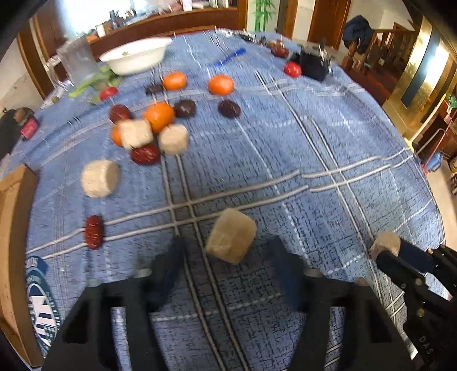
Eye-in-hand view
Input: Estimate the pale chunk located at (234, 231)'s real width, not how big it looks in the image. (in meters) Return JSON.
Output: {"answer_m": 0.026}
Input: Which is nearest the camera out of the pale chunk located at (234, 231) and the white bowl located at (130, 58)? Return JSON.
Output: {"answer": "pale chunk"}
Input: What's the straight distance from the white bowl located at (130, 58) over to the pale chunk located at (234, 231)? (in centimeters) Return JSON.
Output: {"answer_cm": 33.3}
